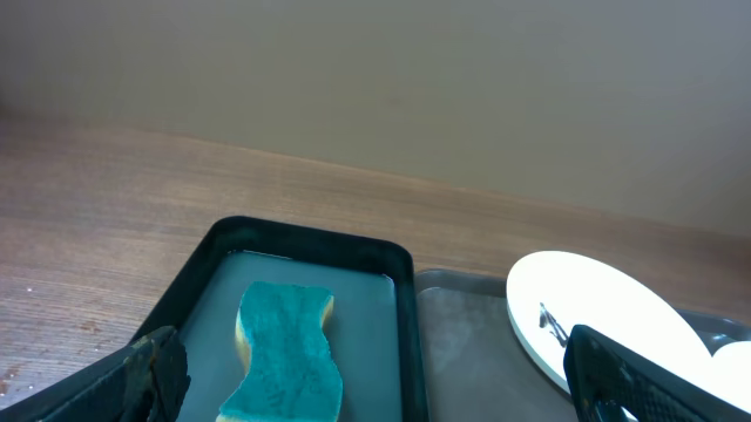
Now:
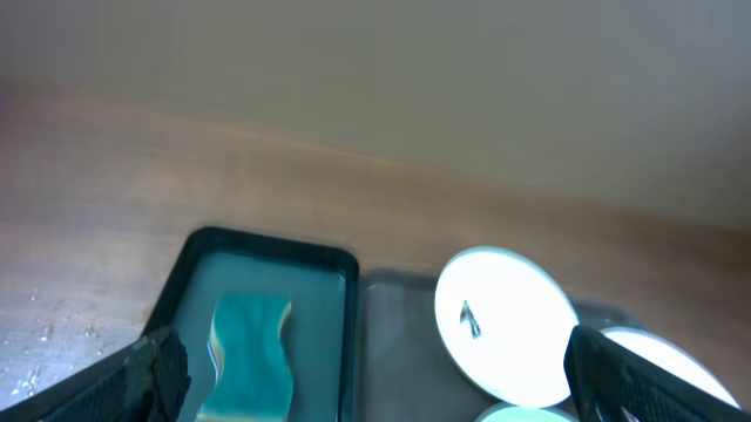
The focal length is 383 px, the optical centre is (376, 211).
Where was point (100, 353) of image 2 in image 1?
[97, 350]
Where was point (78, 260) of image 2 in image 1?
[87, 255]
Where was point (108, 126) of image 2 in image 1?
[138, 145]
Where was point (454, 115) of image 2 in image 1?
[493, 127]
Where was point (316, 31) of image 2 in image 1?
[349, 43]
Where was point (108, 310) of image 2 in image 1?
[114, 303]
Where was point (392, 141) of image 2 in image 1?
[428, 160]
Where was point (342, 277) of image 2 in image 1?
[390, 278]
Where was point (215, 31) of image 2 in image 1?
[250, 49]
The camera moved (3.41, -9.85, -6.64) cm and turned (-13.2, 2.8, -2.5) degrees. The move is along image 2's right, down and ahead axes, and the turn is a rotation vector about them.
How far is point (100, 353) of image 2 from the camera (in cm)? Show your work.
Match in image 1: (97, 350)
Lens distortion: small
With the camera's turn undone = (97, 350) rotated by (13.2, -2.8, 2.5) degrees = (79, 247)
Disparity in y = 247 - 353 = -106 px
Pixels from centre = 247 - 211 = 36 px
Depth = (focal length × move down - pixels from centre × move ahead) / disparity = (383 × (-9.85) - 36 × (-6.64)) / (-106) = (-3772.55 - (-239.04)) / (-106) = -3533.51 / (-106) = 33.3 cm
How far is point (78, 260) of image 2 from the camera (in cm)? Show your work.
Match in image 1: (87, 255)
Lens distortion: small
With the camera's turn undone = (87, 255) rotated by (13.2, -2.8, 2.5) degrees = (55, 153)
Disparity in y = 153 - 260 = -107 px
Pixels from centre = 153 - 211 = -58 px
Depth = (focal length × move down - pixels from centre × move ahead) / disparity = (383 × (-9.85) - (-58) × (-6.64)) / (-107) = (-3772.55 - 385.12) / (-107) = -4157.67 / (-107) = 38.9 cm
